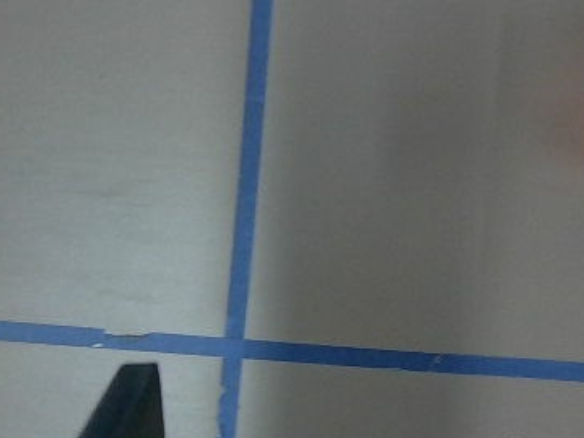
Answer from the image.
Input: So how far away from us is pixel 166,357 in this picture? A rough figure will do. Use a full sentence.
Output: The photo places pixel 166,357 at a depth of 38 centimetres.
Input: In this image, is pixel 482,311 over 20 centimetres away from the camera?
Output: Yes.
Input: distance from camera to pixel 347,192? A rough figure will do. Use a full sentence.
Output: Seen from the camera, pixel 347,192 lies at a depth of 36 centimetres.
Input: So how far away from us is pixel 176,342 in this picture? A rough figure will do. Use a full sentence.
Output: Pixel 176,342 is at a depth of 38 centimetres.
